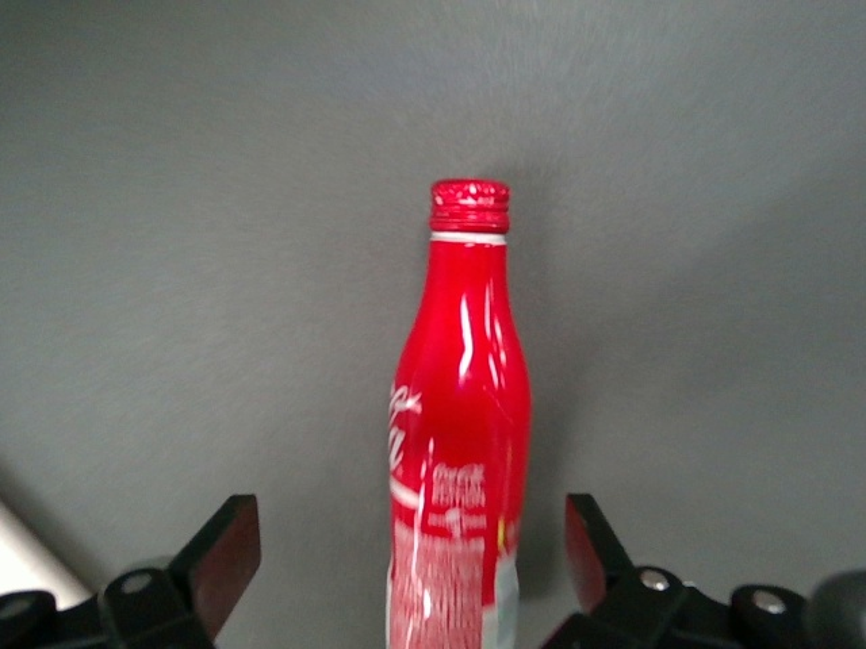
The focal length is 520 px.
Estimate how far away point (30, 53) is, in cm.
20.3
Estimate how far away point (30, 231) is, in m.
0.214
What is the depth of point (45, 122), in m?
0.206
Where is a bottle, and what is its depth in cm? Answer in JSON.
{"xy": [458, 436], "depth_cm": 15.5}
